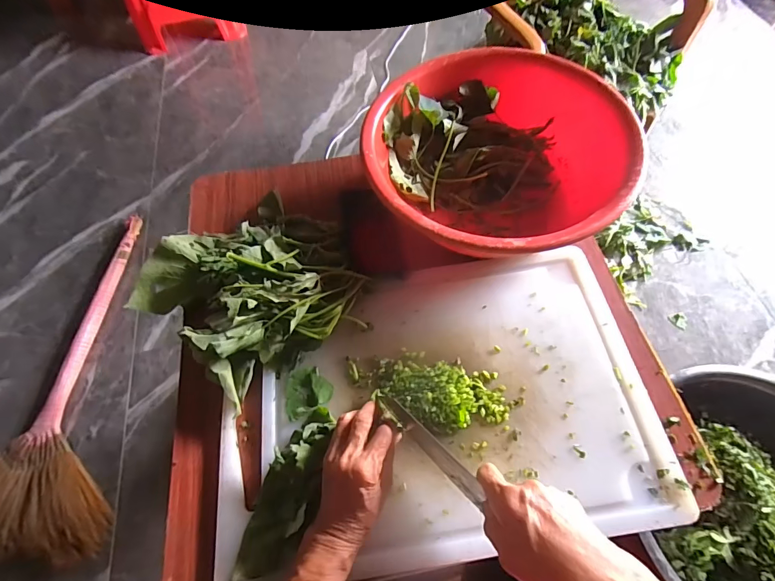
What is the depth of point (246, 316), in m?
0.472
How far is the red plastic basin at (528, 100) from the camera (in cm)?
54.5
